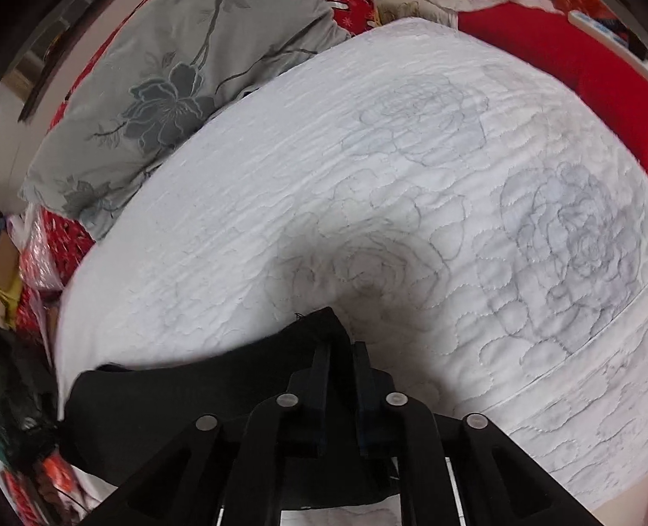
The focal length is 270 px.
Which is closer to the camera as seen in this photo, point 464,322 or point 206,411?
point 464,322

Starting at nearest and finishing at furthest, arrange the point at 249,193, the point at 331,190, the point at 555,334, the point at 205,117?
the point at 555,334 < the point at 331,190 < the point at 249,193 < the point at 205,117

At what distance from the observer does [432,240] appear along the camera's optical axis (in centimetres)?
12.8

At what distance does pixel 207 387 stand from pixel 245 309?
0.061 metres

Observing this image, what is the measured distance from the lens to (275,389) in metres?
0.131

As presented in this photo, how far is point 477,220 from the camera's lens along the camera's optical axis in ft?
0.394

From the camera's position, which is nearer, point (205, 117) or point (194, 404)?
point (194, 404)

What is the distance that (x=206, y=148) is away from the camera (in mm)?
289

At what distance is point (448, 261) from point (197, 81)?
0.397m

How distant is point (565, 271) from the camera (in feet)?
0.294

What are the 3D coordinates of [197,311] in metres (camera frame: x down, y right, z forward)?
(0.035, -0.096, 0.181)

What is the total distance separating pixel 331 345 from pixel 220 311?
0.088m

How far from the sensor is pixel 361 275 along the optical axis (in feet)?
0.452

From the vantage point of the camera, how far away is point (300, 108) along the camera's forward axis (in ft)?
0.755

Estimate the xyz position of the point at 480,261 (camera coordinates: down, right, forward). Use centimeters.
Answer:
(-0.2, 7.6, 11.3)

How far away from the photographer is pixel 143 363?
0.193 meters

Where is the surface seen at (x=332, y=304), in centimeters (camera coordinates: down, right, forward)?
(2.2, 0.5, 13.9)

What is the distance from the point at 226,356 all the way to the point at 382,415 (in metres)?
0.117

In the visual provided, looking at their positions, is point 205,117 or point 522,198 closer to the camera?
point 522,198

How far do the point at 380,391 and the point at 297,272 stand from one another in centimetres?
9.0

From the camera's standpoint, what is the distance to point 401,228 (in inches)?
5.41

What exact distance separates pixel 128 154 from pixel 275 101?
28.4 cm

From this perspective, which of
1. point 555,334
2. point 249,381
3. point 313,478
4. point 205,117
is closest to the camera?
point 555,334
